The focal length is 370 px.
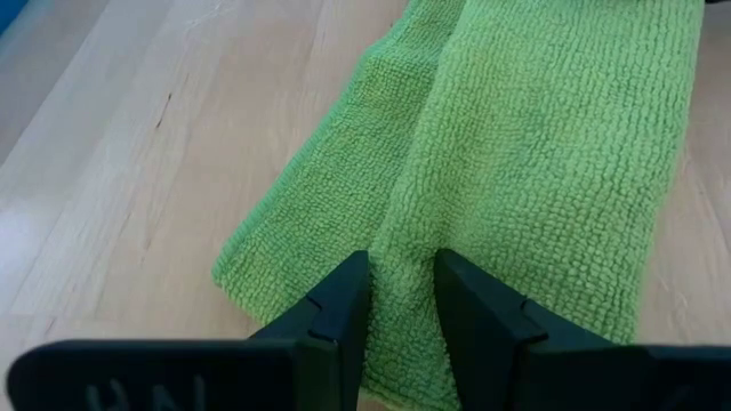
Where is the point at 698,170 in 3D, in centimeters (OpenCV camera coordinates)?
(9.3, -1.1, 10.3)

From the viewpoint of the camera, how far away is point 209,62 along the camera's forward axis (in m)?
0.160

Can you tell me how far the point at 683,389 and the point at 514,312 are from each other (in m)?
0.033

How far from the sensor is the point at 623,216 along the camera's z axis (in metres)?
0.097

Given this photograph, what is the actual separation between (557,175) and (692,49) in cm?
6.2

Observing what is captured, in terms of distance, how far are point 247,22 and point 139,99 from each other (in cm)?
5.8

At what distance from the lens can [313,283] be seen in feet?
0.354

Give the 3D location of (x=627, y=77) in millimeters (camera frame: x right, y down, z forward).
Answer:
(81, -41, 114)

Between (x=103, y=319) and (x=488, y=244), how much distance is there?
0.393 feet

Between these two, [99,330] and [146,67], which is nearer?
[99,330]

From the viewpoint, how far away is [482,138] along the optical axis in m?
0.117

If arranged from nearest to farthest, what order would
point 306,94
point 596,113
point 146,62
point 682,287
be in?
point 682,287 < point 596,113 < point 306,94 < point 146,62

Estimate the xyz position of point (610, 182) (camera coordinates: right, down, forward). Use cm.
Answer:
(6.6, -0.7, 10.0)

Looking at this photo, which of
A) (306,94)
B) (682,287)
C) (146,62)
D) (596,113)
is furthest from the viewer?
(146,62)

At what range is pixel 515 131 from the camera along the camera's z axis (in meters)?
0.116

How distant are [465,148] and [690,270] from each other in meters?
0.065

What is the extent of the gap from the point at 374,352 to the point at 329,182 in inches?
2.23

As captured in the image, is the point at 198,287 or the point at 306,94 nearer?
the point at 198,287

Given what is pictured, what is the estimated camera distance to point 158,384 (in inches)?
1.37

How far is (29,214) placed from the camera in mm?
139

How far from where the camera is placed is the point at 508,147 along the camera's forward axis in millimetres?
115

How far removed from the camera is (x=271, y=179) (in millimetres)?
127

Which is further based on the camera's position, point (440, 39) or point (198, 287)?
point (440, 39)
